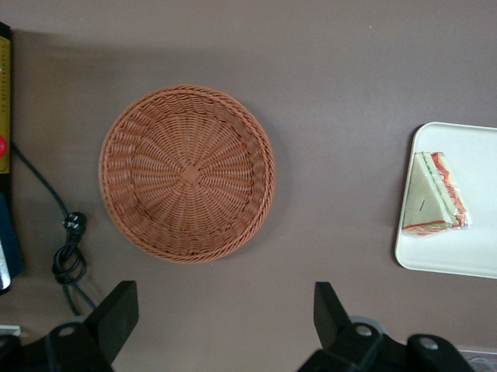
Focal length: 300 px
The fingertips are 0.389 meters off the table.
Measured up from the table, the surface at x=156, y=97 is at 0.058 meters.
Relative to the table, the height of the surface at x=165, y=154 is 0.015 meters.
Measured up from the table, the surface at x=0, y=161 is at 0.039 meters.
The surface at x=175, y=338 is 0.000 meters above the table.
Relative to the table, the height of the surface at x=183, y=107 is 0.029 meters.
